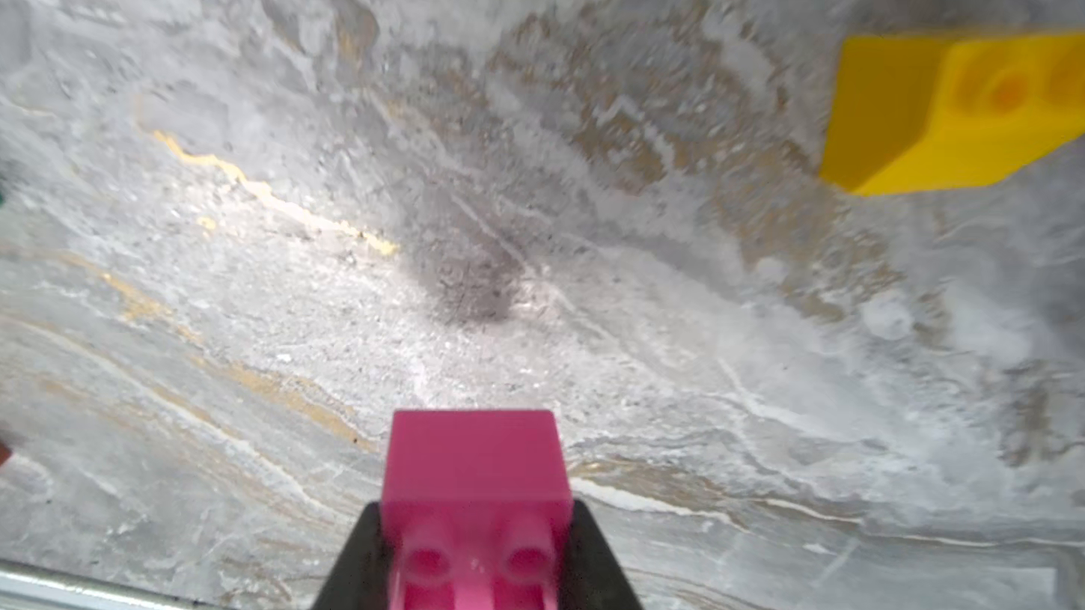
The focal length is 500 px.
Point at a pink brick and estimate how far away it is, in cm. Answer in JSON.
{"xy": [474, 487], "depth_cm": 8.3}
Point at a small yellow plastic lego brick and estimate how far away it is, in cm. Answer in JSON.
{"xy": [952, 110], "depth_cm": 9.3}
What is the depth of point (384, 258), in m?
0.14
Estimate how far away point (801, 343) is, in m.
0.15
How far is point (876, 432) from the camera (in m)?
0.16
